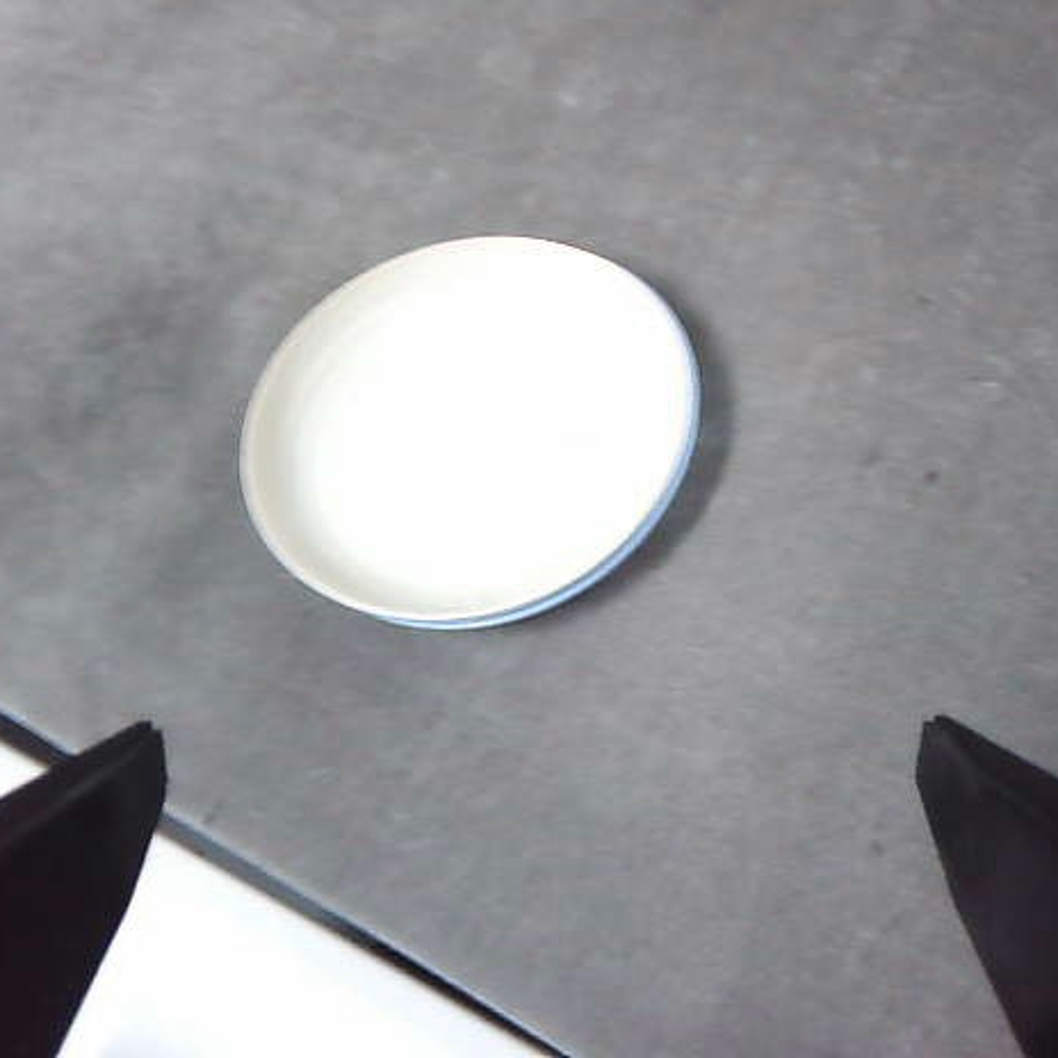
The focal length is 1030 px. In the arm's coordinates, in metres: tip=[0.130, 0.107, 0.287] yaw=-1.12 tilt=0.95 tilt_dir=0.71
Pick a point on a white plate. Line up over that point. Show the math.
White plate: at (466, 425)
Spot straight below the gripper: (808, 994)
Error right in the image ≈ -0.125 m
Error up in the image ≈ 0.242 m
Image right, in the arm's axes = (cos(yaw), sin(yaw)) = (cos(-1.12), sin(-1.12)) = (0.436, -0.900)
Image up, in the arm's axes = (-sin(yaw), cos(yaw)) = (0.900, 0.436)
Move = error right × image right + error up × image up = -0.125 × (0.436, -0.900) + 0.242 × (0.900, 0.436) = (0.163, 0.218) m
Goal = tip + move = (0.130, 0.107) + (0.163, 0.218) = (0.293, 0.325) m
Distance to move = √(0.163² + 0.218²) = 0.272 m
Lined up already (within 0.02 m)? 0.272 ≥ 0.02, so no
